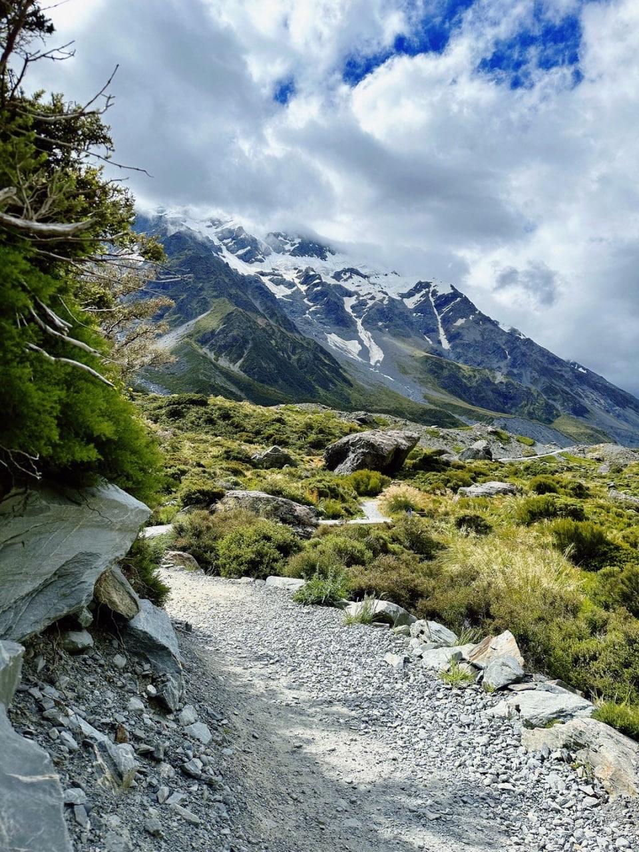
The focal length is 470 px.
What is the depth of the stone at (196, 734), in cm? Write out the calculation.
Edge pixels: (184, 727), (210, 741)
Actual size: about 30.0 cm
Apparent size = sqrt((210 - 184)^2 + (741 - 727)^2) = 30 px
Depth = focal length * actual size / apparent size = 470 * 30.0 / 30 = 470.0 cm
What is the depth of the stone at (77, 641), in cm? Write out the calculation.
Edge pixels: (60, 642), (93, 642)
Actual size: about 31.4 cm
Apparent size = 93 - 60 = 33 px
Depth = focal length * actual size / apparent size = 470 * 31.4 / 33 = 447.2 cm
